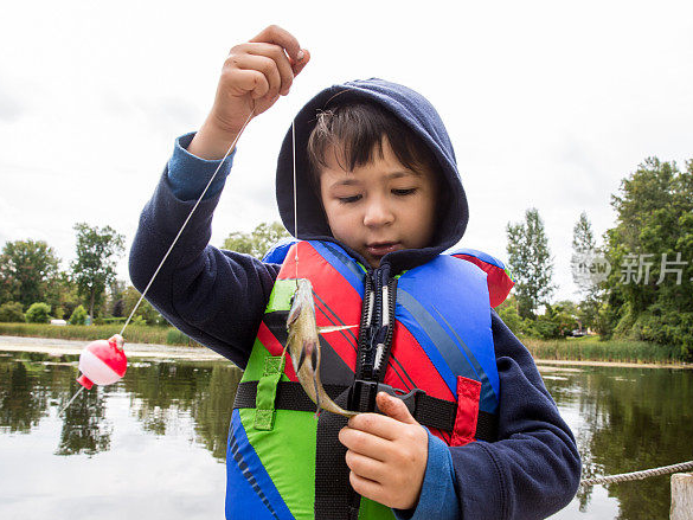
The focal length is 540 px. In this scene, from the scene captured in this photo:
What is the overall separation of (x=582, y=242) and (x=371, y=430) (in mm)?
62995

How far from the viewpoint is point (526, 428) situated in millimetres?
1593

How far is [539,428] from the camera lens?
159 centimetres

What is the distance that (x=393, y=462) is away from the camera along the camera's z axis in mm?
1228

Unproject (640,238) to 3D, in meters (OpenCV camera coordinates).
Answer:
(21.28, -1.54, 38.25)

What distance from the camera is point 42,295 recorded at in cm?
4854

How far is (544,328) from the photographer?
1885 inches

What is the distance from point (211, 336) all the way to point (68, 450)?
668 cm

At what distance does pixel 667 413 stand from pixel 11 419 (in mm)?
13383

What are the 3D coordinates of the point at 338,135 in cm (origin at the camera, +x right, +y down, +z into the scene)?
(-3, -44, 189)

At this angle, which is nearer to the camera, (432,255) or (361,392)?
(361,392)

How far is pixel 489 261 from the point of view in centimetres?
229

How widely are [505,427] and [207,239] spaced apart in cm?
109

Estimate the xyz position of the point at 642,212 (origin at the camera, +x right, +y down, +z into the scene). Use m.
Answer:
(23.62, -3.78, 42.15)

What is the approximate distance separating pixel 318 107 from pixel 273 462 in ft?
4.16

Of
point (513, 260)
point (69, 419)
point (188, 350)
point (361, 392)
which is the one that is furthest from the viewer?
point (513, 260)

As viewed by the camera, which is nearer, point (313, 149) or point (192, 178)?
point (192, 178)

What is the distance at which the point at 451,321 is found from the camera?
182 centimetres

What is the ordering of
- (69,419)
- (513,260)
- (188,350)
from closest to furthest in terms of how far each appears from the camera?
1. (69,419)
2. (188,350)
3. (513,260)

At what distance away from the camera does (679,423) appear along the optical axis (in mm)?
11085

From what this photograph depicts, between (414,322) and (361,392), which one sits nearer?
(361,392)

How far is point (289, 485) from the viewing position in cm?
158

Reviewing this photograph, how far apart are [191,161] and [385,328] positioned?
78cm
